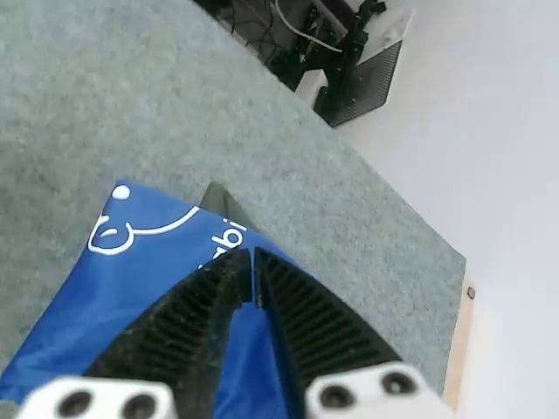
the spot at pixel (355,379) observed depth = 7.7cm.
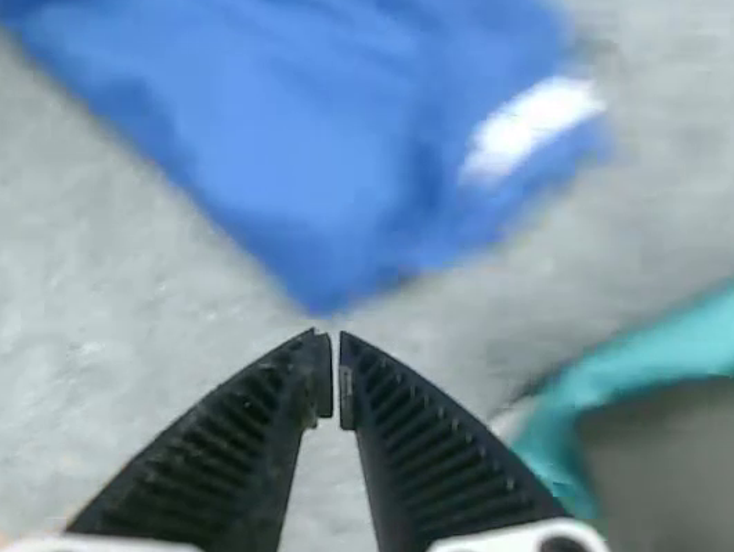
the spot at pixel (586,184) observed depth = 21.9cm.
